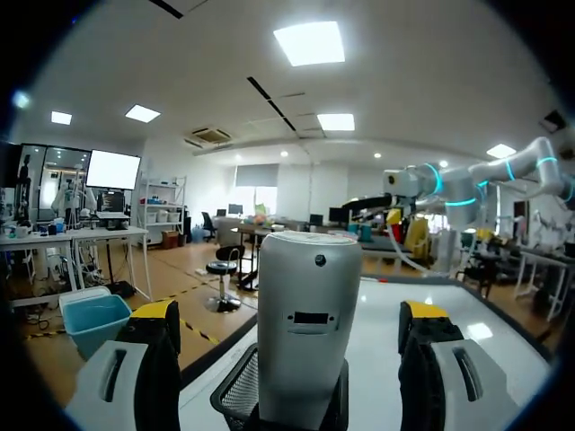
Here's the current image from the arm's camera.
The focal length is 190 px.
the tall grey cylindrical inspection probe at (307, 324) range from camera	6.9 centimeters.
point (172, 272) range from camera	233.3 centimeters.
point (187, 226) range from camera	448.0 centimeters.
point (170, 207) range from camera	403.7 centimeters.
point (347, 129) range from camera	315.6 centimeters.
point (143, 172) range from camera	333.1 centimeters.
